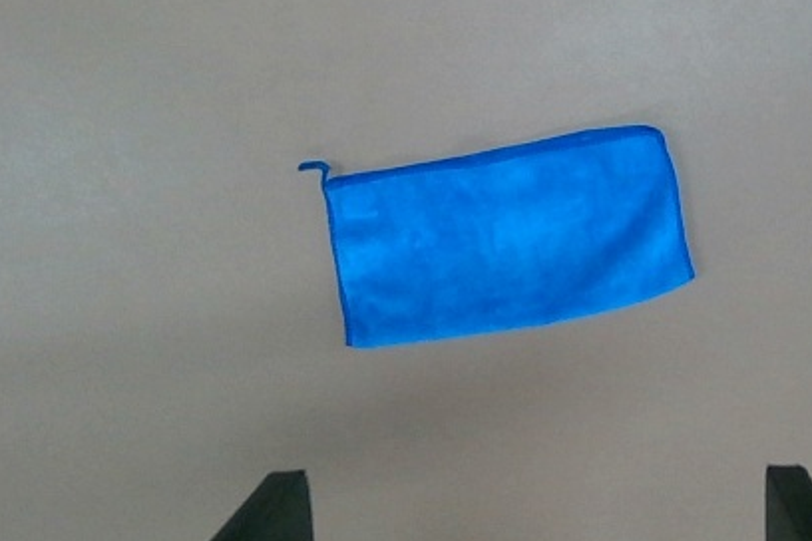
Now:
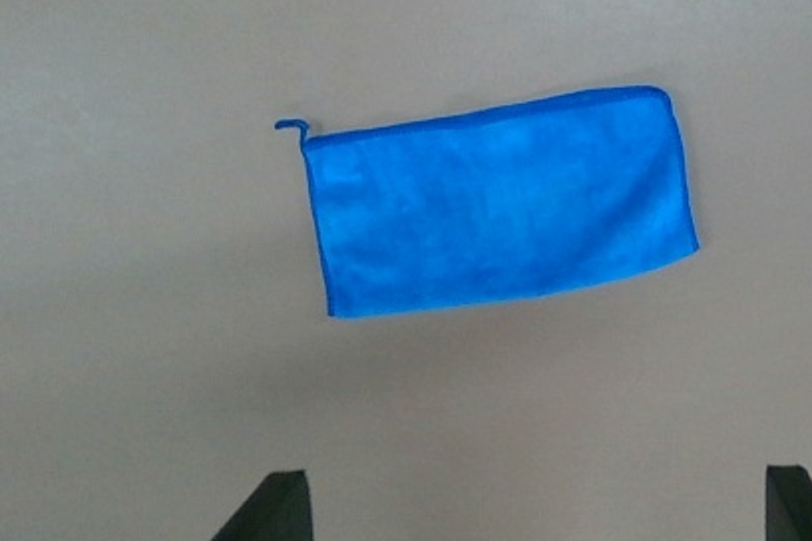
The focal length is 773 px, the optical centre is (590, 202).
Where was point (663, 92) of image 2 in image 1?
[657, 131]
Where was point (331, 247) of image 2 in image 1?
[349, 280]
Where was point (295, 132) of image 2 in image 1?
[317, 173]
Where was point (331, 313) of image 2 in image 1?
[349, 343]
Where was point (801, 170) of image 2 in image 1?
[788, 201]
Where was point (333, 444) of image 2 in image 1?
[349, 471]
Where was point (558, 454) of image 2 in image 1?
[565, 479]
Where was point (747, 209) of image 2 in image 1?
[739, 239]
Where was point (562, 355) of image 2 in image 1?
[567, 381]
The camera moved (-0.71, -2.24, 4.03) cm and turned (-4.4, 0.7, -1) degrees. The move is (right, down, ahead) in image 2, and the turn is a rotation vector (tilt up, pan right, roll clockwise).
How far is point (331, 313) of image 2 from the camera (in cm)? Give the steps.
In image 1: (349, 343)
Lens distortion: small
With the camera's turn undone = (349, 343) rotated by (4.4, -0.7, 1) degrees = (339, 279)
Shift in y = 279 - 313 = -34 px
Pixels from centre = 279 - 202 = 77 px
Depth = (focal length × move down - pixels from centre × move ahead) / shift = (773 × (-2.24) - 77 × 4.03) / (-34) = (-1731.52 - 310.31) / (-34) = -2041.83 / (-34) = 60.1 cm
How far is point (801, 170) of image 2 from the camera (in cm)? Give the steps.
In image 1: (788, 201)
Lens distortion: small
With the camera's turn undone = (788, 201) rotated by (4.4, -0.7, 1) degrees = (779, 145)
Shift in y = 145 - 170 = -25 px
Pixels from centre = 145 - 202 = -57 px
Depth = (focal length × move down - pixels from centre × move ahead) / shift = (773 × (-2.24) - (-57) × 4.03) / (-25) = (-1731.52 - (-229.71)) / (-25) = -1501.81 / (-25) = 60.1 cm
